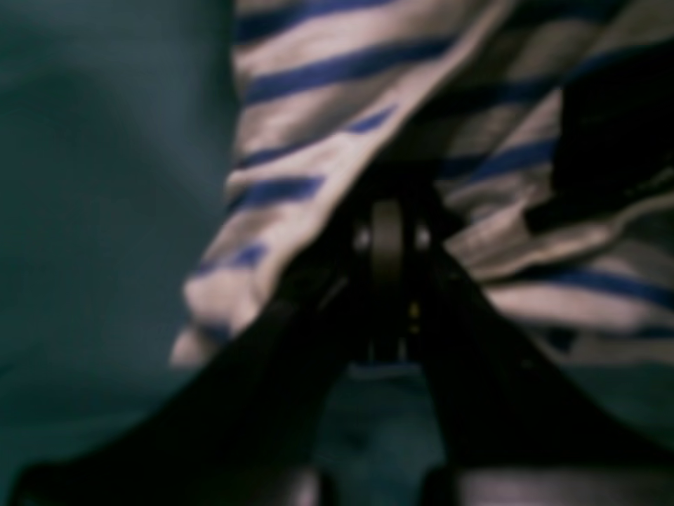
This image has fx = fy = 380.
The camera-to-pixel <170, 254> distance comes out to 160 millimetres.
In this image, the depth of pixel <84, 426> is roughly 166 millimetres.
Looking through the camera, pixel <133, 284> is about 162 millimetres away.
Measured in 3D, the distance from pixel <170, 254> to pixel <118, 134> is 50 millimetres.
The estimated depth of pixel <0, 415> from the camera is 170 millimetres.
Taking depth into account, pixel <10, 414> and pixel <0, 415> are 4 millimetres apart.
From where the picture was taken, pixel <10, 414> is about 169 millimetres away.
